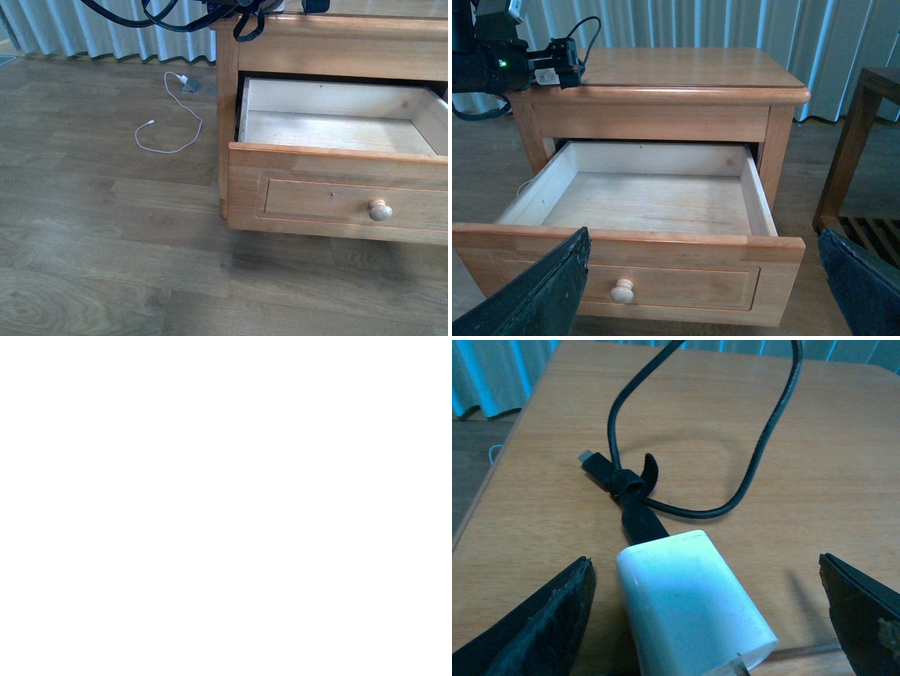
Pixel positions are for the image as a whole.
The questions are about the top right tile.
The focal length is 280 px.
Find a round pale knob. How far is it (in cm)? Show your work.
Pixel: (621, 290)
Edges: (611, 291), (633, 291)
Apparent span = 633 - 611 = 22 px
Real span ≈ 2.3 cm
Distance = focal length × real span / apparent span = 280 × 2.3 / 22 = 29.3 cm
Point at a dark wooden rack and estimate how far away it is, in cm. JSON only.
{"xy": [847, 155], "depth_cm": 68.9}
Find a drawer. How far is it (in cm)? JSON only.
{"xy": [655, 199], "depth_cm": 49.2}
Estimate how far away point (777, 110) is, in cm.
41.3
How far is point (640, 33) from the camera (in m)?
1.355
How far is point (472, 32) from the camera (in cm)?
29.6
